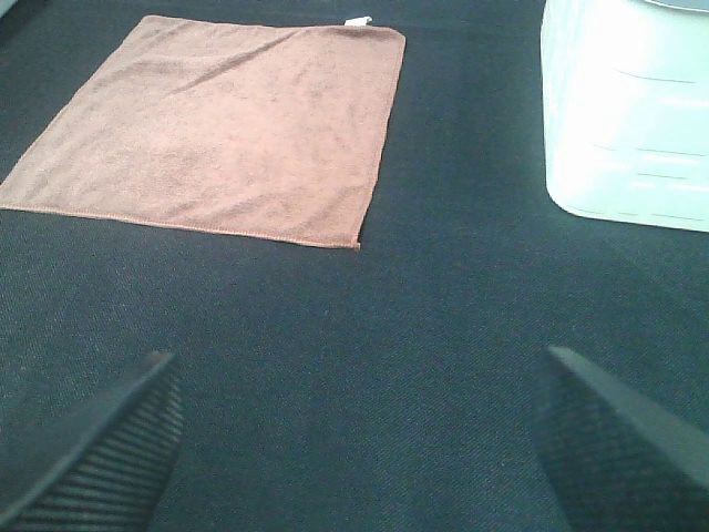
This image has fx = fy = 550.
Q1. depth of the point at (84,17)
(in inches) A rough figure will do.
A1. 27 inches

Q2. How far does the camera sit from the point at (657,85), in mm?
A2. 356 millimetres

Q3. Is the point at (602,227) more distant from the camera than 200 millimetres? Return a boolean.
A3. true

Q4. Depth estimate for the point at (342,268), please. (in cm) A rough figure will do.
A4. 44 centimetres

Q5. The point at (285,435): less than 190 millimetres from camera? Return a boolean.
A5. false

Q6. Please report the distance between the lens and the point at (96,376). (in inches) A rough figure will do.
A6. 15 inches

